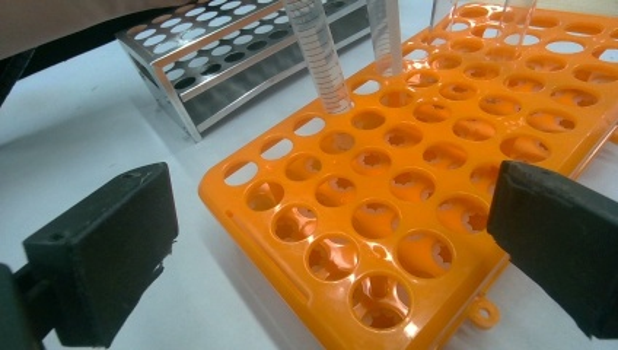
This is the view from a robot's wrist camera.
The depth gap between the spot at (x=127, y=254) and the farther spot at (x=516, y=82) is 9.9 cm.
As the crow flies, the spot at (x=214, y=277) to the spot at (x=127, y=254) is 11.3 cm.
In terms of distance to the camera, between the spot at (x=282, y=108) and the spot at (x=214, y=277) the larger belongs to the spot at (x=282, y=108).
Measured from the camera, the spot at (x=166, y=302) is 16.9 cm away.
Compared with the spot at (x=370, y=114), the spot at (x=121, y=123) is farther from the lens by 14.2 cm.
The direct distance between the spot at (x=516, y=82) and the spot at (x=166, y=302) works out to 22.1 cm.
